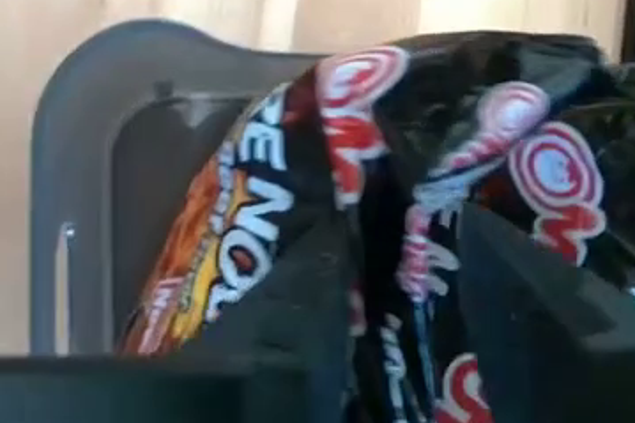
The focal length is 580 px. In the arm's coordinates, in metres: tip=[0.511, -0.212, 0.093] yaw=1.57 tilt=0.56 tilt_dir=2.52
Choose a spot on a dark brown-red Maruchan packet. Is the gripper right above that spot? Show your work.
Dark brown-red Maruchan packet: at (393, 245)
Going straight down, the gripper lands at: (388, 242)
Error right in the image ≈ -0.003 m
Error up in the image ≈ 0.000 m
Image right, in the arm's axes = (cos(yaw), sin(yaw)) = (cos(1.57), sin(1.57)) = (0.001, 1.000)
Image up, in the arm's axes = (-sin(yaw), cos(yaw)) = (-1.000, 0.001)
Move = error right · image right + error up · image up = -0.003 · (0.001, 1.000) + 0.000 · (-1.000, 0.001) = (0.000, -0.003) m
Target = tip + move = (0.511, -0.212) + (0.000, -0.003) = (0.511, -0.215) m
Distance to move = √(0.000² + (-0.003)²) = 0.003 m
Lined up (within 0.02 m)? 0.003 < 0.02, so yes
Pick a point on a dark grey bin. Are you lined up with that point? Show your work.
Dark grey bin: at (82, 165)
Going straight down, the gripper lands at: (388, 242)
Error right in the image ≈ -0.060 m
Error up in the image ≈ 0.017 m
Image right, in the arm's axes = (cos(yaw), sin(yaw)) = (cos(1.57), sin(1.57)) = (0.001, 1.000)
Image up, in the arm's axes = (-sin(yaw), cos(yaw)) = (-1.000, 0.001)
Move = error right · image right + error up · image up = -0.060 · (0.001, 1.000) + 0.017 · (-1.000, 0.001) = (-0.017, -0.060) m
Target = tip + move = (0.511, -0.212) + (-0.017, -0.060) = (0.494, -0.272) m
Distance to move = √((-0.017)² + (-0.060)²) = 0.062 m
Lined up (within 0.02 m)? 0.062 ≥ 0.02, so no
